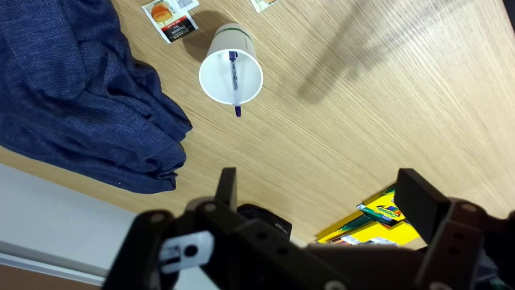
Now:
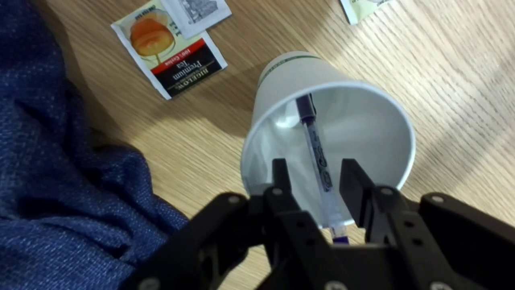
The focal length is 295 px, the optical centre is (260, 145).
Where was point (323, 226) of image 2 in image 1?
[232, 103]
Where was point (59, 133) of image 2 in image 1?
[121, 58]
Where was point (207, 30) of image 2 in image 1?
[187, 11]
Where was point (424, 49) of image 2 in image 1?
[295, 25]
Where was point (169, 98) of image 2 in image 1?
[169, 42]
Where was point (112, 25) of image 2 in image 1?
[142, 6]
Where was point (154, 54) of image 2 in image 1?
[162, 21]
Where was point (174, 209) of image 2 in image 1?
[172, 101]
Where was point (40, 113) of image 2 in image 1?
[112, 48]
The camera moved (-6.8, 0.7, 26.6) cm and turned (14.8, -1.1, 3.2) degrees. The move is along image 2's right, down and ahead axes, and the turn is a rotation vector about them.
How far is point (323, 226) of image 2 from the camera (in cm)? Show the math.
In image 1: (232, 103)
Lens distortion: small
With the camera's turn undone = (232, 103) rotated by (-14.8, 1.1, -3.2) degrees = (238, 181)
Parallax in x = 238 - 323 = -85 px
Pixels from centre = 238 - 260 = -22 px
Depth = (focal length × move right - pixels from centre × move ahead) / parallax = (295 × (-6.8) - (-22) × 26.6) / (-85) = (-2006 - (-585.2)) / (-85) = -1420.8 / (-85) = 16.7 cm
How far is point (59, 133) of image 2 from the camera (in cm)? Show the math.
In image 1: (121, 58)
Lens distortion: small
With the camera's turn undone = (121, 58) rotated by (-14.8, 1.1, -3.2) degrees = (131, 144)
Parallax in x = 131 - 59 = 72 px
Pixels from centre = 131 - 260 = -129 px
Depth = (focal length × move right - pixels from centre × move ahead) / parallax = (295 × (-6.8) - (-129) × 26.6) / 72 = (-2006 - (-3431.4)) / 72 = 1425.4 / 72 = 19.8 cm
